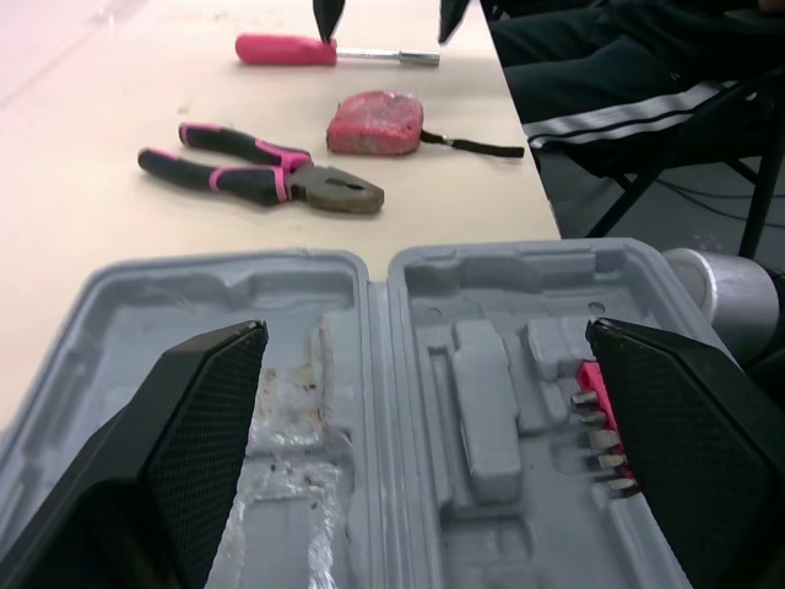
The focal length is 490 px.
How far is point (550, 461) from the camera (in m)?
0.154
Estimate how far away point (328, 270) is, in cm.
20.9
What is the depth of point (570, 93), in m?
0.813
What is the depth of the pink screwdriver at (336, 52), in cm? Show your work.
Actual span ≈ 17.0 cm
Edge pixels: (235, 48), (439, 58)
Span in the image = √((439 - 235)² + (58 - 48)²) = 204 px
Distance = focal length · actual span / span in the image = 490 · 17.0 / 204 = 40.8 cm
